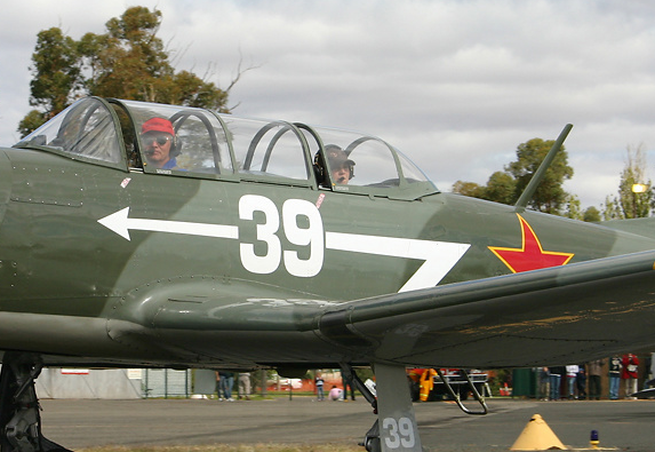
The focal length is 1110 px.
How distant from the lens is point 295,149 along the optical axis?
8455 millimetres

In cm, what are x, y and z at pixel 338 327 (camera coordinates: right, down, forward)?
(7, 62, 672)

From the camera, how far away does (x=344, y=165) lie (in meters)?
8.69

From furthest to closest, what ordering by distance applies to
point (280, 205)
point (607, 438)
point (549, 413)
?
point (549, 413), point (607, 438), point (280, 205)

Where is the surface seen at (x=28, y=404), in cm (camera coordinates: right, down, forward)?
(-237, 141, 860)

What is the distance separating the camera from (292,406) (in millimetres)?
34099

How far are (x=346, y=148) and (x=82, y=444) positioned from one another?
10785 millimetres

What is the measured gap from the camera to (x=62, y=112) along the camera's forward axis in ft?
26.9

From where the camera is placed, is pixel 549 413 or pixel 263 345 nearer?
pixel 263 345

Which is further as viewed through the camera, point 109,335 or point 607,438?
point 607,438

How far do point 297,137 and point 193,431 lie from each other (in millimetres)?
13883

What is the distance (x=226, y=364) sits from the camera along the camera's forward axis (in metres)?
8.18

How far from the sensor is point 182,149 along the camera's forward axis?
7.95m

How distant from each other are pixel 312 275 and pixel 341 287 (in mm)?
271

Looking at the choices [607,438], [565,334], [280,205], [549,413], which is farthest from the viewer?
[549,413]

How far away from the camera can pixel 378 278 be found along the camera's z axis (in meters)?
8.54

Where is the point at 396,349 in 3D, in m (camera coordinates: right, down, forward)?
(0.43, 0.78, 7.05)

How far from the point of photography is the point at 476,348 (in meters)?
7.17

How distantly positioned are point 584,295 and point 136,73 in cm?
4320

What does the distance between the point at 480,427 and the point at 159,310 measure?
660 inches

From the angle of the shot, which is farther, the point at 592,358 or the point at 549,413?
the point at 549,413

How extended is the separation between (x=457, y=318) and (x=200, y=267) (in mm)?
2129

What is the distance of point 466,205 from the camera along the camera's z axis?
9.32 meters
